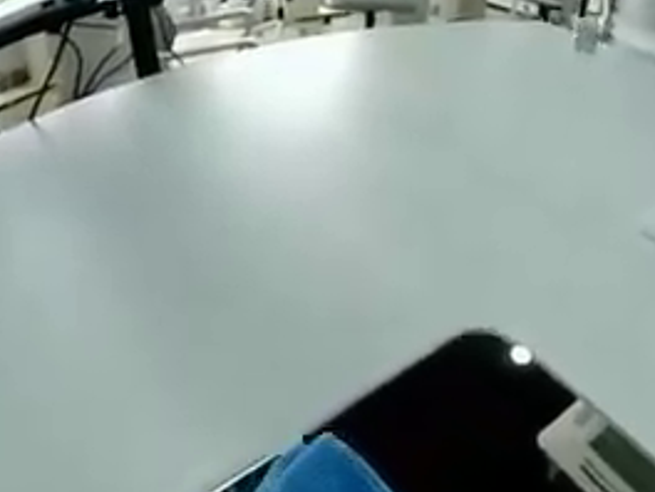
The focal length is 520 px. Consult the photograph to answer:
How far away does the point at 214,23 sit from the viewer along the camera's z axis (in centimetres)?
380.7

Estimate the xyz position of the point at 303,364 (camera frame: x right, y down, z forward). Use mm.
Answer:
(-9, 45, 197)

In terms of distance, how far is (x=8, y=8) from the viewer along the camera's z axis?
523 millimetres

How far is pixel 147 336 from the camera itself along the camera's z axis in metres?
0.21

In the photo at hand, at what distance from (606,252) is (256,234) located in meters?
0.19

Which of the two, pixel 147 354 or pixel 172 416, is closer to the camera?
pixel 172 416

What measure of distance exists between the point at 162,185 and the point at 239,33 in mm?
3682

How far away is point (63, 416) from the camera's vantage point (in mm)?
175

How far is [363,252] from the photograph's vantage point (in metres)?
0.26

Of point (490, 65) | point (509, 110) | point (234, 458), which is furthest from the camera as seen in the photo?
point (490, 65)

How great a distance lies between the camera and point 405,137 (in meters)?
0.37

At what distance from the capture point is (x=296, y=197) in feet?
0.98

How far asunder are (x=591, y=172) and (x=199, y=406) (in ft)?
1.02

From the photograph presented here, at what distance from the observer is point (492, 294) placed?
0.23 m

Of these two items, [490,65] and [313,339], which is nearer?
[313,339]

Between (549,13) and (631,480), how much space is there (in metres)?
4.84

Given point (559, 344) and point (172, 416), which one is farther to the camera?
point (559, 344)

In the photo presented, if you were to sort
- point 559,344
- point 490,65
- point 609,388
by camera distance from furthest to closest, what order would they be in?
point 490,65 > point 559,344 > point 609,388

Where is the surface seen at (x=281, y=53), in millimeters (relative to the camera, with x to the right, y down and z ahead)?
(-48, -225, 575)

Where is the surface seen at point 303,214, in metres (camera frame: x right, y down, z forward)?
(-0.012, -0.017, 0.283)

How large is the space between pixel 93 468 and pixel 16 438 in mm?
40

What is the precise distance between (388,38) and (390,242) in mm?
468

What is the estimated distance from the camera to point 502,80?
51.1 centimetres
